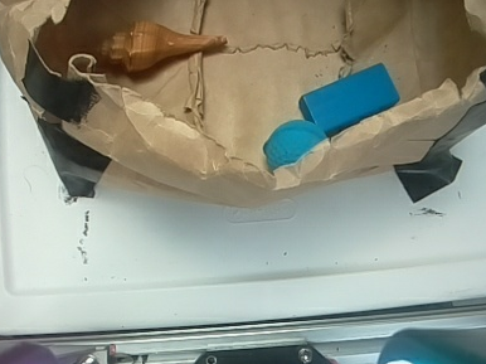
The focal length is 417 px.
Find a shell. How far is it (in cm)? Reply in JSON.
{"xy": [154, 44], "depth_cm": 26.8}
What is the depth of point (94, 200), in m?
0.286
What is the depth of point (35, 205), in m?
0.287
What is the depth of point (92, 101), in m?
0.165
